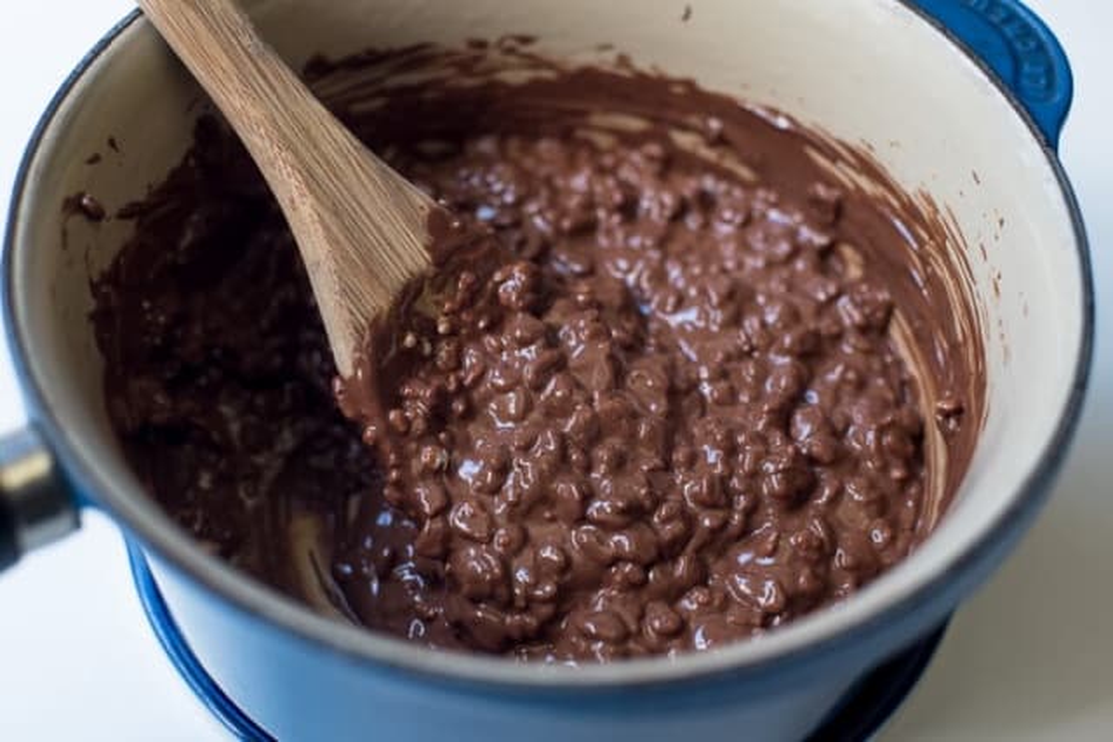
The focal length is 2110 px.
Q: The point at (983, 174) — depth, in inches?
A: 14.4 in.
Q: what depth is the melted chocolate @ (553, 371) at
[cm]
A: 38.7 cm.
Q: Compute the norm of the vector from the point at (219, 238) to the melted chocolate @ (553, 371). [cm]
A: 7.2 cm.
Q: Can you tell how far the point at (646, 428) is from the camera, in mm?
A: 384 mm.
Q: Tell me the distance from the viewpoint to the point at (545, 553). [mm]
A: 373 mm.
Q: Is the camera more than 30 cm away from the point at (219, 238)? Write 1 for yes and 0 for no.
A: 1
